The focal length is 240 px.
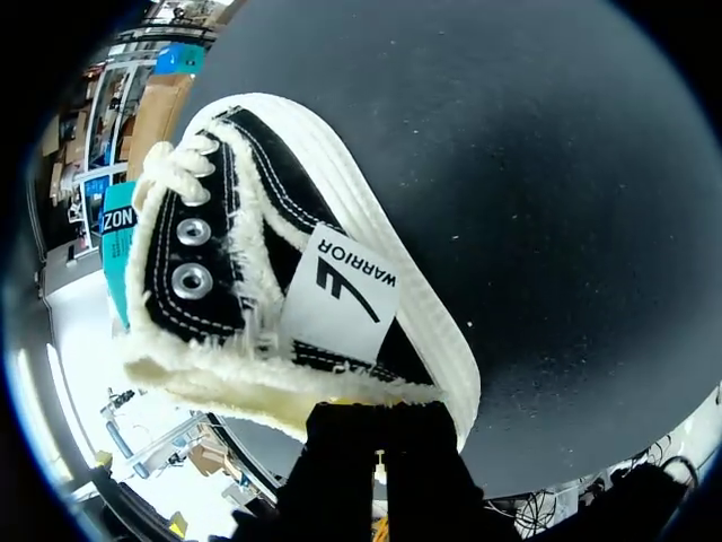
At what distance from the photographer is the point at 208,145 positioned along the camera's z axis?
0.229 ft

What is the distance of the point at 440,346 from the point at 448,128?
0.09m

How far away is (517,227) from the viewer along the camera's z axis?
0.08 metres

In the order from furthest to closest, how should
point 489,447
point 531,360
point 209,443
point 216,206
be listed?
point 209,443 → point 489,447 → point 531,360 → point 216,206

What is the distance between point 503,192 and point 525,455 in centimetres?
15.2

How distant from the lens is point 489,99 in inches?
2.65

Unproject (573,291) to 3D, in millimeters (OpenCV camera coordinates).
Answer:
(82, 2, 73)

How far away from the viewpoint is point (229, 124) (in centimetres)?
7.4

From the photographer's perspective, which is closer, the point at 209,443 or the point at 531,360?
the point at 531,360

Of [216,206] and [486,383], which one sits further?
[486,383]

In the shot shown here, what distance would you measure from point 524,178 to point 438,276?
0.186 feet

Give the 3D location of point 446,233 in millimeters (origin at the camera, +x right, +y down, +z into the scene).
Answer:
(29, -23, 95)

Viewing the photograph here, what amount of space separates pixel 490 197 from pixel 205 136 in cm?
12.8

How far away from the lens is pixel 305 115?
0.300ft

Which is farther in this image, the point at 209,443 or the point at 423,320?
the point at 209,443

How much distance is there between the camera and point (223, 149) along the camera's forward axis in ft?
0.23

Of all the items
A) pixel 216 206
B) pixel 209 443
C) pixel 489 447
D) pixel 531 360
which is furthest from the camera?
pixel 209 443

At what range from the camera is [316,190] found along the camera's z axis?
0.267 ft

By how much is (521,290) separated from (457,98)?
0.09 meters

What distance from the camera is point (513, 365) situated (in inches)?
3.70

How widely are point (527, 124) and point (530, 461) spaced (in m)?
0.19

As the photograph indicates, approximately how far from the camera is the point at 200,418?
84.0 cm

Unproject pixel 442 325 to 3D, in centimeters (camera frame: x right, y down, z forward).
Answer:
(2.9, 1.7, 10.1)
